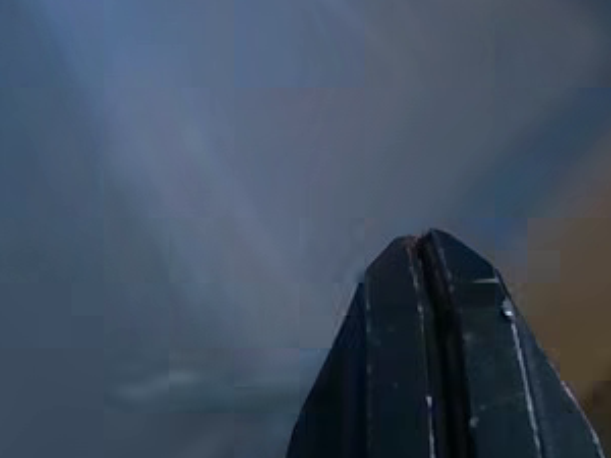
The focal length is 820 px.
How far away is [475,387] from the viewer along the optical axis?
74mm

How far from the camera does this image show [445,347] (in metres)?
0.081

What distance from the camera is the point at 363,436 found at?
7.2 centimetres

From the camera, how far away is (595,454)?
7.1 cm

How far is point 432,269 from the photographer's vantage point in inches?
3.64

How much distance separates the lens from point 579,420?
76mm

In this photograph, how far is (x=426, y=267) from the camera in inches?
3.70
